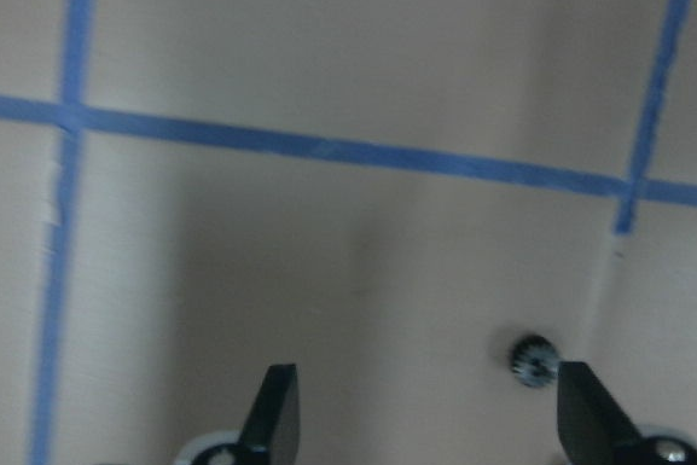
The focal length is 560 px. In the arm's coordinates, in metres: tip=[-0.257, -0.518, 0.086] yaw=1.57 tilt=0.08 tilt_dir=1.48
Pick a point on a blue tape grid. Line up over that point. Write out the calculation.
Blue tape grid: pixel (71, 115)
Where the gripper would land: (394, 287)
Offset right in the picture ≈ -0.132 m
Offset up in the picture ≈ 0.080 m
Picture right, in the arm's axes = (cos(yaw), sin(yaw)) = (cos(1.57), sin(1.57)) = (0.001, 1.000)
Picture up, in the arm's axes = (-sin(yaw), cos(yaw)) = (-1.000, 0.001)
Move = offset right · picture right + offset up · picture up = -0.132 · (0.001, 1.000) + 0.080 · (-1.000, 0.001) = (-0.080, -0.132) m
Target = tip + move = (-0.257, -0.518) + (-0.080, -0.132) = (-0.337, -0.650) m
Distance to move = √((-0.080)² + (-0.132)²) = 0.154 m
Lined up before moving (within 0.02 m)? 0.154 ≥ 0.02, so no
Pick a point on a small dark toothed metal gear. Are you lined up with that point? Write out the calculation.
Small dark toothed metal gear: pixel (533, 358)
Where the gripper would land: (394, 287)
Offset right in the picture ≈ 0.064 m
Offset up in the picture ≈ -0.037 m
Picture right, in the arm's axes = (cos(yaw), sin(yaw)) = (cos(1.57), sin(1.57)) = (0.001, 1.000)
Picture up, in the arm's axes = (-sin(yaw), cos(yaw)) = (-1.000, 0.001)
Move = offset right · picture right + offset up · picture up = 0.064 · (0.001, 1.000) + (-0.037) · (-1.000, 0.001) = (0.037, 0.064) m
Target = tip + move = (-0.257, -0.518) + (0.037, 0.064) = (-0.220, -0.454) m
Distance to move = √(0.037² + 0.064²) = 0.074 m
Lined up (within 0.02 m)? 0.074 ≥ 0.02, so no
